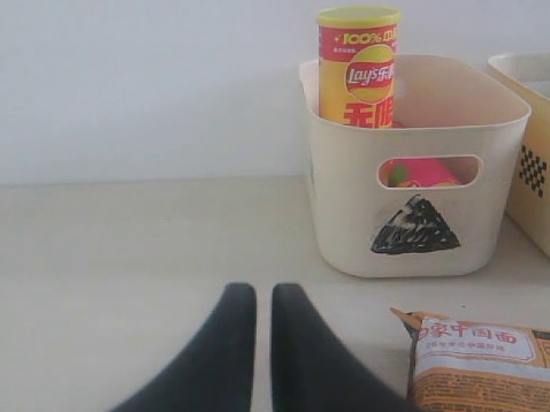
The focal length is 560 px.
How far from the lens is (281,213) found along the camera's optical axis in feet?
2.022

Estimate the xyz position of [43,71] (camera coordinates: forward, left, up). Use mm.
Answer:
(632, 259, 150)

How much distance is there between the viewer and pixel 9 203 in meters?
0.665

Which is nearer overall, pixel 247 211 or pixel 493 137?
pixel 493 137

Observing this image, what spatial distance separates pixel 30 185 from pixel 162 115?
0.630ft

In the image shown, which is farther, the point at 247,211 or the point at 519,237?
the point at 247,211

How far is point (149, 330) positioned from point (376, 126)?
0.896 feet

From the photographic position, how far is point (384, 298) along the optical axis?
1.552 feet

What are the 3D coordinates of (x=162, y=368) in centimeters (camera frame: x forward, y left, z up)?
(40.5, 7.9, -11.5)

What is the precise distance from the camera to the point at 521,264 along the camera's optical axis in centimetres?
51.6

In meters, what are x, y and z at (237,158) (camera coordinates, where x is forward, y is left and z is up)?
(0.694, 0.046, 0.059)

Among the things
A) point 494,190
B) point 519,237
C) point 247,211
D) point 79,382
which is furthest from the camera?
point 247,211

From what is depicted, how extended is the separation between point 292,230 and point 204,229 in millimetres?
92

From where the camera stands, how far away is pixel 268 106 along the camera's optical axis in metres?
0.662

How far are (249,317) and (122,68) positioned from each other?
23.03 inches

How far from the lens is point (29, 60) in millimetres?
624

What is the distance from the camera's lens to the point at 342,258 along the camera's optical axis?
494 mm

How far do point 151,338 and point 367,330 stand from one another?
16.5 cm

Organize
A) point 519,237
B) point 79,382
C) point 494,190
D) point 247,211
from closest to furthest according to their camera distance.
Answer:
1. point 79,382
2. point 494,190
3. point 519,237
4. point 247,211

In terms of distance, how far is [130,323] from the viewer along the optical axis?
1.484 ft

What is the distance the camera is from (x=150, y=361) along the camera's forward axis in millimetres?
412

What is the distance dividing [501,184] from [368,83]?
0.142 m
